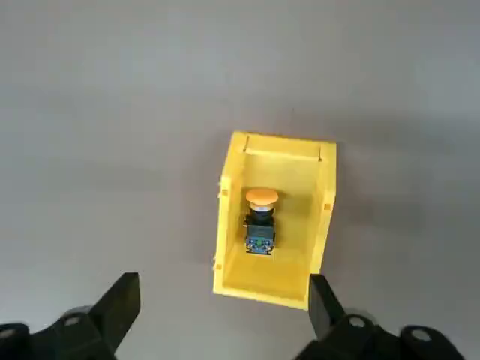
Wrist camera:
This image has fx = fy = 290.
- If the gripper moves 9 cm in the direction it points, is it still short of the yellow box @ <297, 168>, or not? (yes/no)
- Yes
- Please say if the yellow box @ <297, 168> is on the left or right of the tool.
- Right
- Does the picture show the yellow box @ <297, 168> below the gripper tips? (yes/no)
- No
